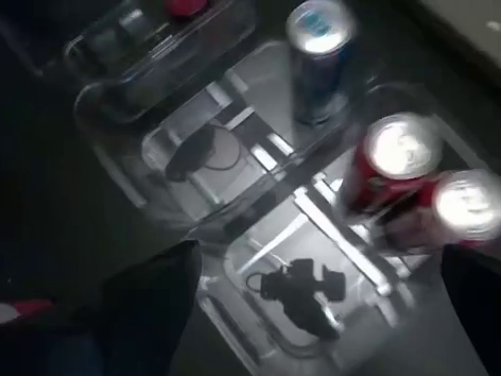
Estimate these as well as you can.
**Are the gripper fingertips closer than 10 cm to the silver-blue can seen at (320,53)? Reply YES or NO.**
NO

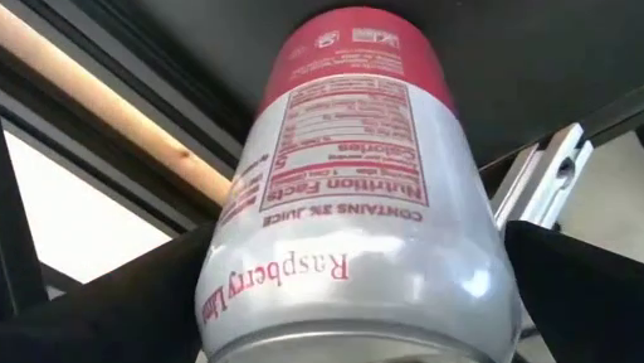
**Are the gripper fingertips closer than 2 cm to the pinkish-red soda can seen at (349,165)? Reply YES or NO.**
NO

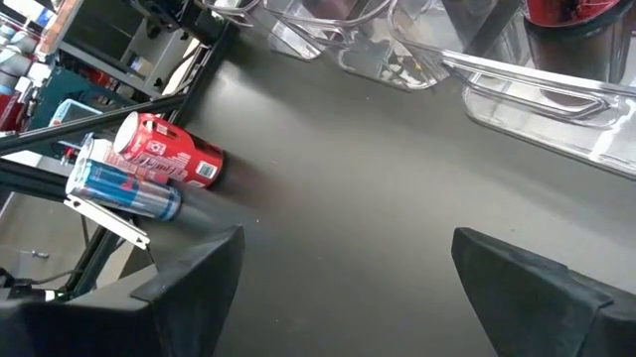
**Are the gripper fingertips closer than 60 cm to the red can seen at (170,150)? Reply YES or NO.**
YES

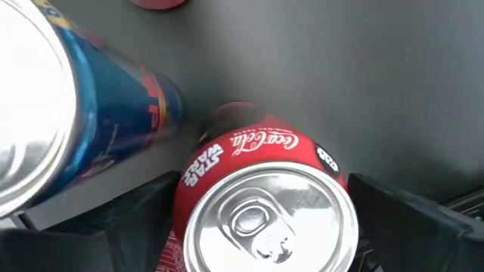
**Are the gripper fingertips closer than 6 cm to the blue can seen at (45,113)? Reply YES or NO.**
NO

